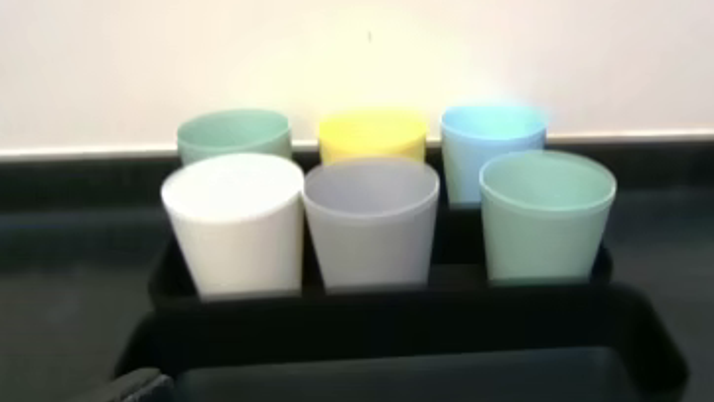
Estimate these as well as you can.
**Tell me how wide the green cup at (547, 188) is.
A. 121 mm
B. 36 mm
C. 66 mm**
C

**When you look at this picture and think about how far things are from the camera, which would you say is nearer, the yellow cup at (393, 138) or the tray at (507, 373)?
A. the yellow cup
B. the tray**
B

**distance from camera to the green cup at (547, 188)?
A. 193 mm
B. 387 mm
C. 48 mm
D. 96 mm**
B

